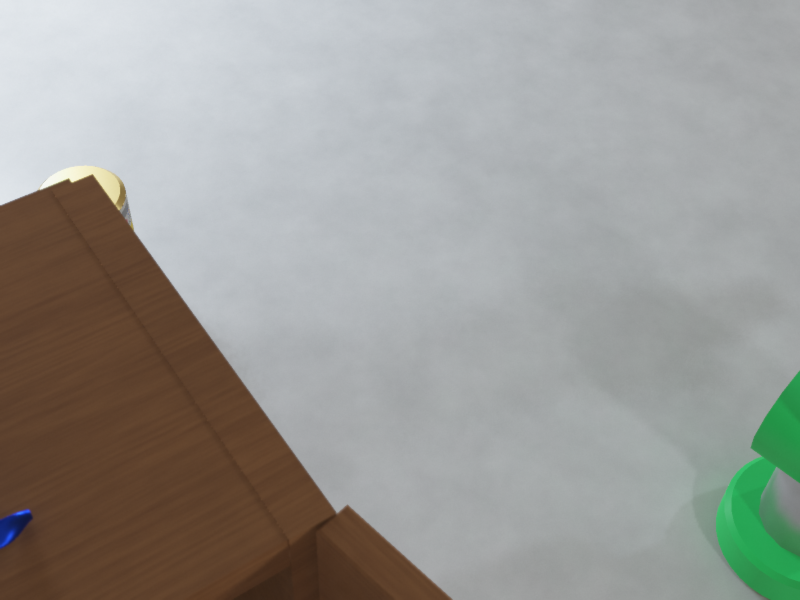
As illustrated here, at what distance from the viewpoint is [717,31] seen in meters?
1.285

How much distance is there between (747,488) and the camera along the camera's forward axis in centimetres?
86.4

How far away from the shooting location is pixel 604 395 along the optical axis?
3.145 ft

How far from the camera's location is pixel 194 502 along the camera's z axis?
37.3 centimetres

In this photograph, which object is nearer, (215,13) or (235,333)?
(235,333)

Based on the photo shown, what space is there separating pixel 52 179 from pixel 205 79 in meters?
0.301

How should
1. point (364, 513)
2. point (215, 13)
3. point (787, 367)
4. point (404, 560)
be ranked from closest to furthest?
point (404, 560) → point (364, 513) → point (787, 367) → point (215, 13)

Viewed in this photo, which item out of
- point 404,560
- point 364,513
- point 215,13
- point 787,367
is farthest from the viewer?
point 215,13

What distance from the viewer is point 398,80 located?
3.982ft

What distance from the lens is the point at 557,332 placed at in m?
1.000

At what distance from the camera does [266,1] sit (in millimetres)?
1296

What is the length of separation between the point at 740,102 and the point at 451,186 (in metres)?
0.337

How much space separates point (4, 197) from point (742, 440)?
0.703 m

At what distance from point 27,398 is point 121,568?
76 millimetres

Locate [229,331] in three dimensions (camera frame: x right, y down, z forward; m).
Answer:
(-0.147, 0.027, 0.990)

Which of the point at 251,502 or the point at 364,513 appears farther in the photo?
the point at 364,513

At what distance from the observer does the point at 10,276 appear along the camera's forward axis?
433mm

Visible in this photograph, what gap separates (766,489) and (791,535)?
40 mm

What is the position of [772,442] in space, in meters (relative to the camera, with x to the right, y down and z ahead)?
(0.247, 0.095, 0.762)

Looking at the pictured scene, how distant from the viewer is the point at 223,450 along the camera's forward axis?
1.267 ft

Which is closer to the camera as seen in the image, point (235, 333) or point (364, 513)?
point (364, 513)

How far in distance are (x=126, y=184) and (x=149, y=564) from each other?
2.590 feet

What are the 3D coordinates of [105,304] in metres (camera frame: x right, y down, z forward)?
(-0.109, 0.002, 0.425)
